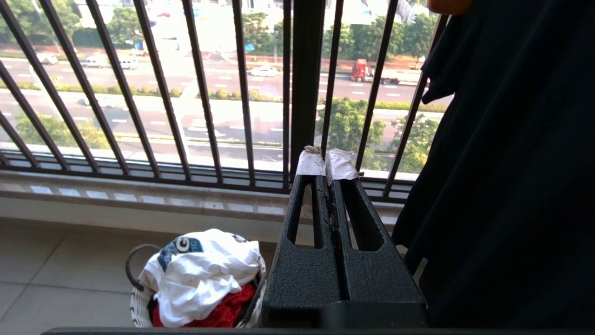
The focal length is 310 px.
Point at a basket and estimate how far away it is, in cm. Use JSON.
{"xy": [143, 293], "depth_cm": 91.0}
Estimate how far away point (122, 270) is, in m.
1.29
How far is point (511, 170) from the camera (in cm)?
39.3
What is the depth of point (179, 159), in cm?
121.6
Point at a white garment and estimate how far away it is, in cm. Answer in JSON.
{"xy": [207, 273], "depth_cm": 83.4}
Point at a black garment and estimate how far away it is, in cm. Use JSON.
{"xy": [527, 200], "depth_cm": 36.6}
